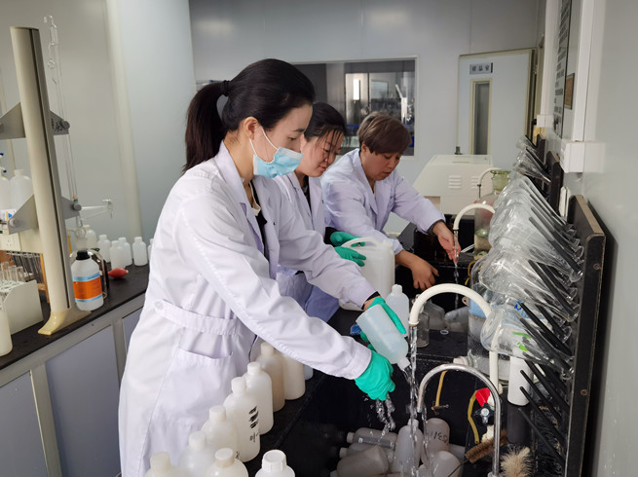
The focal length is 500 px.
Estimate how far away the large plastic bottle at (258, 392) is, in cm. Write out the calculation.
Edge pixels: (251, 362), (270, 429)
Actual span ≈ 15.8 cm
Span in the image = √((270 − 251)² + (429 − 362)²) = 70 px
Distance from the camera = focal length × actual span ÷ span in the image = 500 × 15.8 ÷ 70 = 112.9 cm
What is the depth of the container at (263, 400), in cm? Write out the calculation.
Edge pixels: (253, 361), (271, 429)
Actual span ≈ 15.7 cm
Span in the image = √((271 − 253)² + (429 − 361)²) = 70 px
Distance from the camera = focal length × actual span ÷ span in the image = 500 × 15.7 ÷ 70 = 112.1 cm
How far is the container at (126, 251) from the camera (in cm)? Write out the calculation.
Edge pixels: (123, 236), (129, 265)
Actual span ≈ 14.7 cm
Span in the image = √((129 − 123)² + (265 − 236)²) = 30 px
Distance from the camera = focal length × actual span ÷ span in the image = 500 × 14.7 ÷ 30 = 245.0 cm
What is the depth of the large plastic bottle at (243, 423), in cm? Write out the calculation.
Edge pixels: (232, 379), (255, 457)
Actual span ≈ 16.9 cm
Span in the image = √((255 − 232)² + (457 − 379)²) = 81 px
Distance from the camera = focal length × actual span ÷ span in the image = 500 × 16.9 ÷ 81 = 104.3 cm
